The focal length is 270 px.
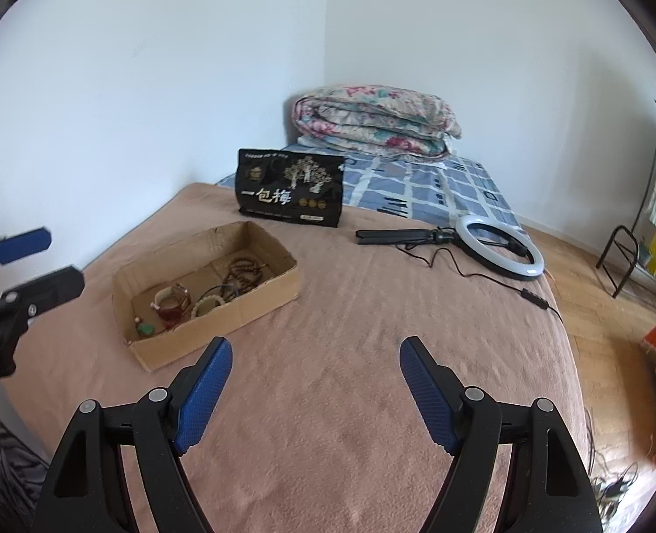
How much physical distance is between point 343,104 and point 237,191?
0.74 metres

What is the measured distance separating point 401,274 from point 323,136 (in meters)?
0.90

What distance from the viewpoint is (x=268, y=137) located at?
3.393 feet

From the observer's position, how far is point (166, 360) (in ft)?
0.92

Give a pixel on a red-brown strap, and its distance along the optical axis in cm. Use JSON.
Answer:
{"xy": [173, 304], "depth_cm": 36.1}

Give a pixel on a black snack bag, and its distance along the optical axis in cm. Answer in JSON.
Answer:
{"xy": [291, 188], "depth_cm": 54.3}

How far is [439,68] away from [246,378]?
1.67 meters

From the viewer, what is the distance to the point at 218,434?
230 millimetres

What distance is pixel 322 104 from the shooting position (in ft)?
3.37

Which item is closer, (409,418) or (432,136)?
(409,418)

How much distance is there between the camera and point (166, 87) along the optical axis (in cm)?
48.0

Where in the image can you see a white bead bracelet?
[208, 306]

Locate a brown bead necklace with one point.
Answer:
(245, 271)

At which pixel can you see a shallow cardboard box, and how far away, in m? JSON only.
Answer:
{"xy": [234, 315], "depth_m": 0.323}

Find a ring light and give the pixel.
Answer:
(503, 247)

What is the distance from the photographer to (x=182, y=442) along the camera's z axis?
0.06 m

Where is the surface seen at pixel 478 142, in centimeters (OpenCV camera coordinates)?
(90.1, -73.5, 129.4)

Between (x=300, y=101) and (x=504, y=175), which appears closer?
(x=300, y=101)

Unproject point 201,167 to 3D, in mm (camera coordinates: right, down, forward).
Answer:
(-388, -307, 725)

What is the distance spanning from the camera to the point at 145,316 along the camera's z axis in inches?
13.17

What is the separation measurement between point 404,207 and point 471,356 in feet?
1.57

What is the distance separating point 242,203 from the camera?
57.1 cm

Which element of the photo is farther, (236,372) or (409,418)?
(236,372)
